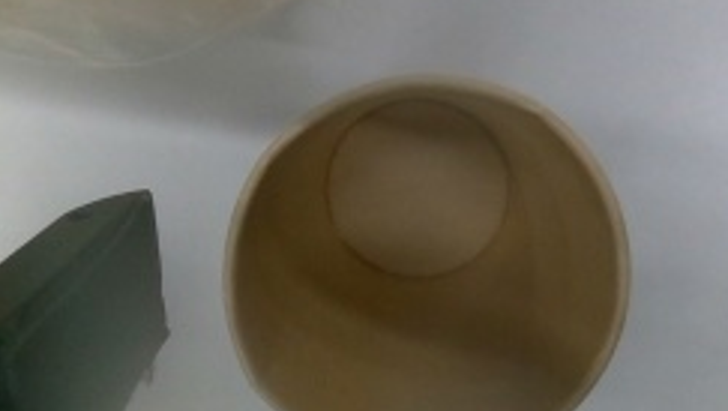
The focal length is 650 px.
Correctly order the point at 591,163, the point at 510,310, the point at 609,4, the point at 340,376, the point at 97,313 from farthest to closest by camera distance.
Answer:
1. the point at 609,4
2. the point at 510,310
3. the point at 340,376
4. the point at 591,163
5. the point at 97,313

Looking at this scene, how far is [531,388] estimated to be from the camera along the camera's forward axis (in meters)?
0.13

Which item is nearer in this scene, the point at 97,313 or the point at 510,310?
the point at 97,313

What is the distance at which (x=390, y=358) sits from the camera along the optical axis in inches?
5.99

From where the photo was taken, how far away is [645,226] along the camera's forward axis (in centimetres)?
19.3

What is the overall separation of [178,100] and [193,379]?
0.291ft

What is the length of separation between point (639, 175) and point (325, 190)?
0.306 feet

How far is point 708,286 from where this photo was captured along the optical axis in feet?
0.64

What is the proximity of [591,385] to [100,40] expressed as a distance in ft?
0.52

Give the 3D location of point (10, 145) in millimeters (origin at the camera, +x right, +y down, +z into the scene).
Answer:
(-106, -18, 197)

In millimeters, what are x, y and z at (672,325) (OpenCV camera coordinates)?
(96, 37, 199)

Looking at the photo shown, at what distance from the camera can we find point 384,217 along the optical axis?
0.631ft

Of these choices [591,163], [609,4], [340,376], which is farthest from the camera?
[609,4]

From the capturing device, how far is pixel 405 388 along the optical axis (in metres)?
0.14

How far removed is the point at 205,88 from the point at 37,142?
2.12 inches

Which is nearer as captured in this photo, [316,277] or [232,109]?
[316,277]

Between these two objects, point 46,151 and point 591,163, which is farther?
point 46,151

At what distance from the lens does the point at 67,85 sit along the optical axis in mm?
192

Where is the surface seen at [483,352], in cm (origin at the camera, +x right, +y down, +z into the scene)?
(2.8, 3.4, 15.0)

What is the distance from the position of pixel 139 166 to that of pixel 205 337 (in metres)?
0.06

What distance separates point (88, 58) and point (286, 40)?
58 millimetres

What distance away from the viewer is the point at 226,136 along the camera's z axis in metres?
0.19

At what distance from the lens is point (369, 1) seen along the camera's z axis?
0.18 metres
